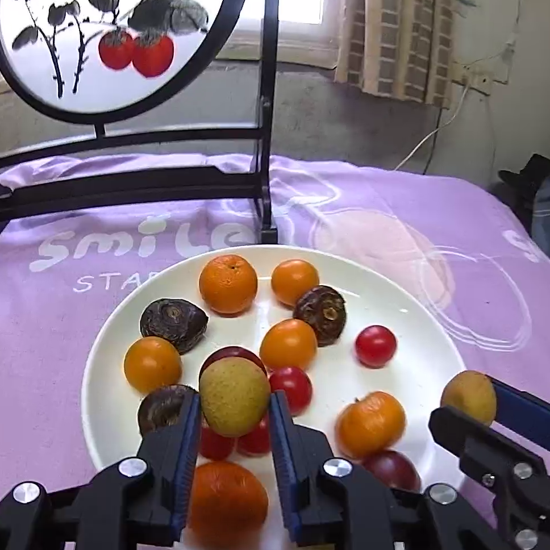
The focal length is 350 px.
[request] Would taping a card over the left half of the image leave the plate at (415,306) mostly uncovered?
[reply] Yes
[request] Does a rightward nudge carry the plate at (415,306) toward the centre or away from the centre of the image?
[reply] Away from the centre
